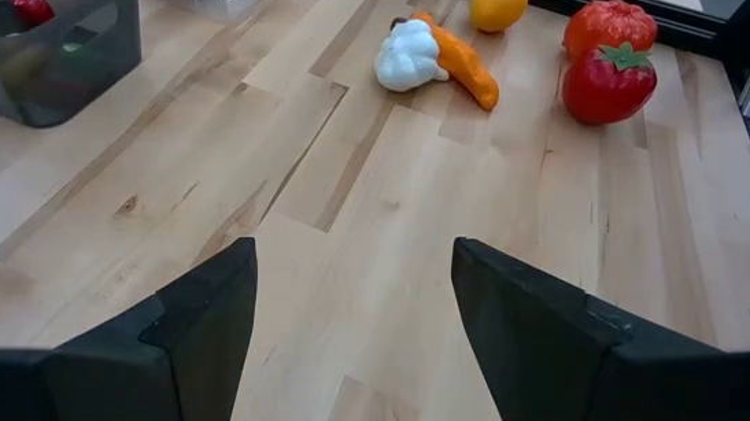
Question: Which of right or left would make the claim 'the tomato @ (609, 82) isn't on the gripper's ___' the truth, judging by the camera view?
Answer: left

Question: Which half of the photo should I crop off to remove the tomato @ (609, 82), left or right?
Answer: right

